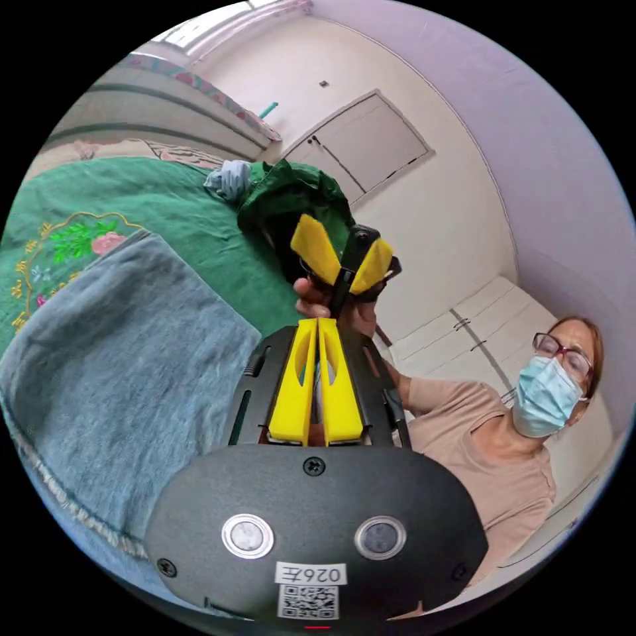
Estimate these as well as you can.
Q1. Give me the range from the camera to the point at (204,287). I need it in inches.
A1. Around 13.0 inches.

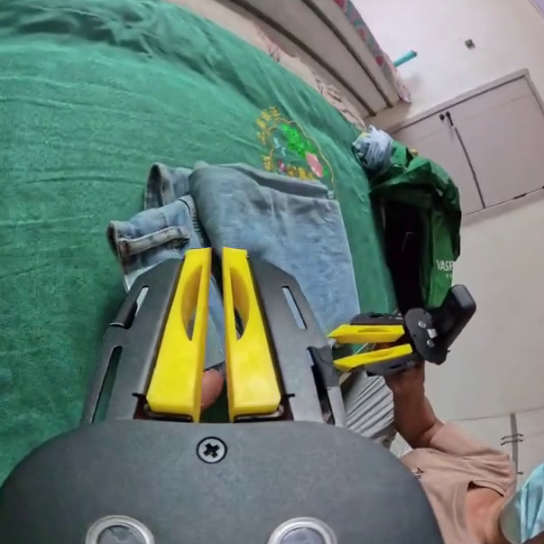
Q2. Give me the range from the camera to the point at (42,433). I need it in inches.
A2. Around 6.5 inches.

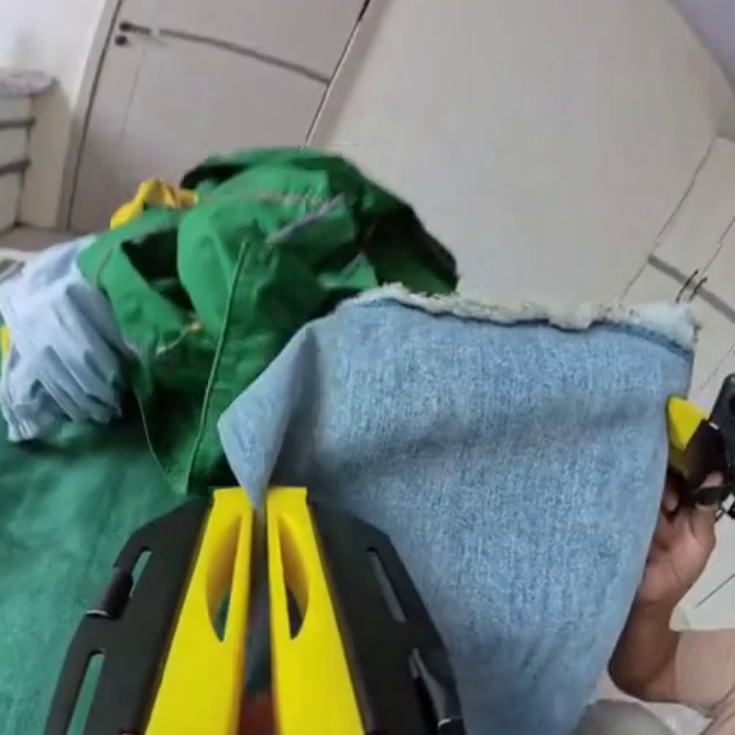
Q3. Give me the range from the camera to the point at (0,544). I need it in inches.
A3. Around 12.4 inches.

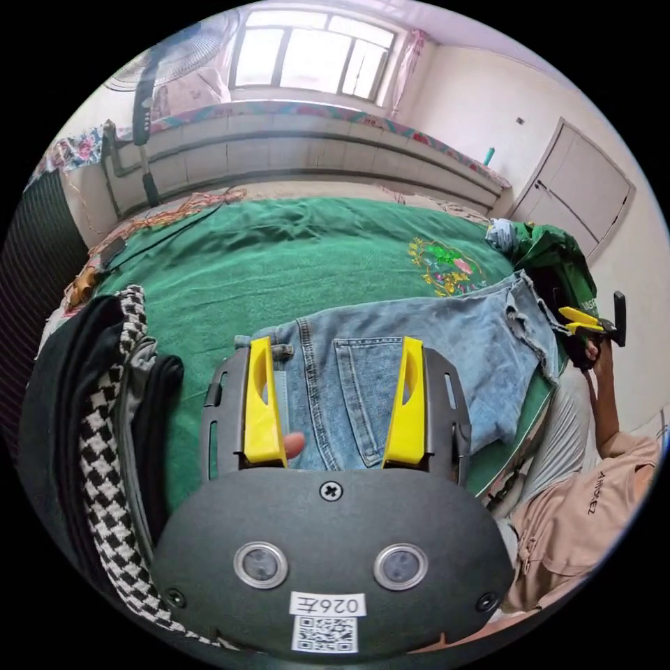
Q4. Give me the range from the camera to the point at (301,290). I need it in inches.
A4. Around 16.9 inches.

